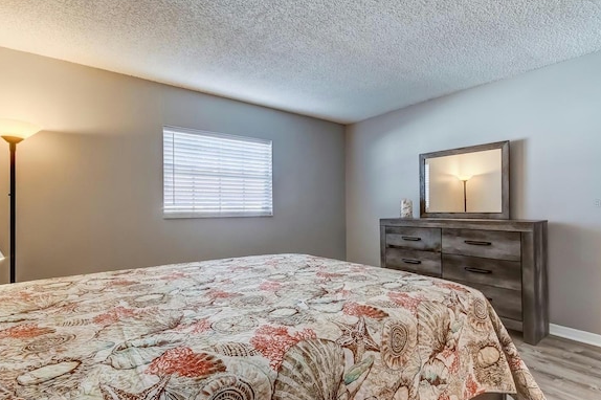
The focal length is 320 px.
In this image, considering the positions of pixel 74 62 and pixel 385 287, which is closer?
pixel 385 287

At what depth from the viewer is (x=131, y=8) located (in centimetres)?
202

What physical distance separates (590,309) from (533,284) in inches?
22.4

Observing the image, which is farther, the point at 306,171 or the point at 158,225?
the point at 306,171

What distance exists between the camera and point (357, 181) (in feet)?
15.2

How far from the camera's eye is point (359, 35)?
2.35m

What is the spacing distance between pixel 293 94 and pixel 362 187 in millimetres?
1708

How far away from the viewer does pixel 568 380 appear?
2.01 metres

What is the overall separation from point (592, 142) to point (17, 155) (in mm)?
4675

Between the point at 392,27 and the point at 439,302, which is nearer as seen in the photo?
the point at 439,302

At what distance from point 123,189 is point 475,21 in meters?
3.18

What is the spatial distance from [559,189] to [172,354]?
10.9 feet

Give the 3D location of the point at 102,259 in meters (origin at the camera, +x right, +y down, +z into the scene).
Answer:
(-1.80, 0.54, 2.86)

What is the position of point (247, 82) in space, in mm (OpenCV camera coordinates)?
(-530, -1175, 3184)

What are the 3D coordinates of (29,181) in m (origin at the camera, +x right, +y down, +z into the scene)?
(-2.21, -0.15, 2.58)

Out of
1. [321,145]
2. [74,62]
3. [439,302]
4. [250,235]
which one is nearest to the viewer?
[439,302]

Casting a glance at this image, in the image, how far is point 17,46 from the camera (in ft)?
8.15

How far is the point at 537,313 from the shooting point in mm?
2581

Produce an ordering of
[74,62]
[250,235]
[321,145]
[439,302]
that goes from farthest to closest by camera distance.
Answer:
[321,145]
[250,235]
[74,62]
[439,302]

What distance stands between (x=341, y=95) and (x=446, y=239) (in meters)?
1.89

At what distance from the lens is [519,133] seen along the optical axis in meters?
3.06

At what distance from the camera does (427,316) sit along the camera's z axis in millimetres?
1185

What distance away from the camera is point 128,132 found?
302 cm
